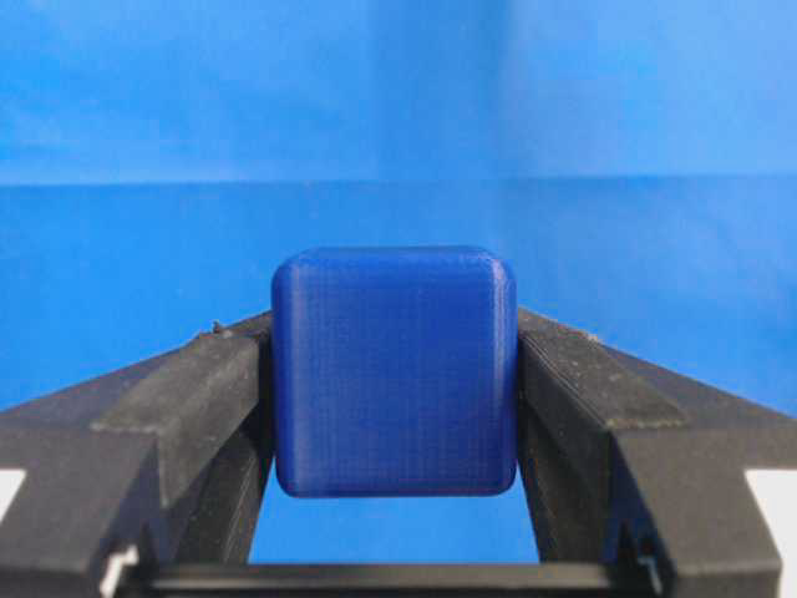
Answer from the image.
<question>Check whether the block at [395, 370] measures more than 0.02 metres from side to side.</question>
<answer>Yes.</answer>
